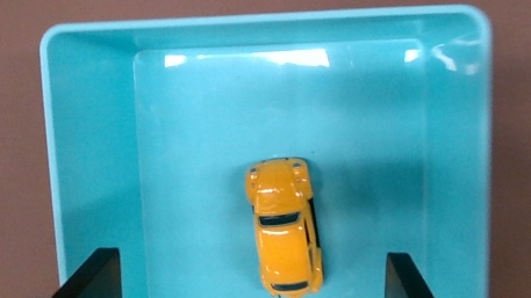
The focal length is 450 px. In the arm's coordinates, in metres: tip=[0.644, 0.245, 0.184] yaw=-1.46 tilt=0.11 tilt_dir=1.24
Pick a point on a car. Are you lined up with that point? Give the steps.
Car: pixel (277, 183)
Going straight down, the gripper lands at: (290, 186)
Offset right in the image ≈ -0.010 m
Offset up in the image ≈ 0.002 m
Image right, in the arm's axes = (cos(yaw), sin(yaw)) = (cos(-1.46), sin(-1.46)) = (0.111, -0.994)
Image up, in the arm's axes = (-sin(yaw), cos(yaw)) = (0.994, 0.111)
Move = offset right × image right + offset up × image up = -0.010 × (0.111, -0.994) + 0.002 × (0.994, 0.111) = (0.001, 0.010) m
Goal = tip + move = (0.644, 0.245) + (0.001, 0.010) = (0.645, 0.255) m
Length of the move = √(0.001² + 0.010²) = 0.010 m
Lined up (within 0.02 m)? 0.010 < 0.02, so yes
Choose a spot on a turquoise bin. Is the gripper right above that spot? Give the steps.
Turquoise bin: pixel (160, 108)
Going straight down, the gripper lands at: (290, 186)
Offset right in the image ≈ -0.101 m
Offset up in the image ≈ 0.056 m
Image right, in the arm's axes = (cos(yaw), sin(yaw)) = (cos(-1.46), sin(-1.46)) = (0.111, -0.994)
Image up, in the arm's axes = (-sin(yaw), cos(yaw)) = (0.994, 0.111)
Move = offset right × image right + offset up × image up = -0.101 × (0.111, -0.994) + 0.056 × (0.994, 0.111) = (0.044, 0.107) m
Goal = tip + move = (0.644, 0.245) + (0.044, 0.107) = (0.688, 0.352) m
Length of the move = √(0.044² + 0.107²) = 0.116 m
Lined up (within 0.02 m)? 0.116 ≥ 0.02, so no
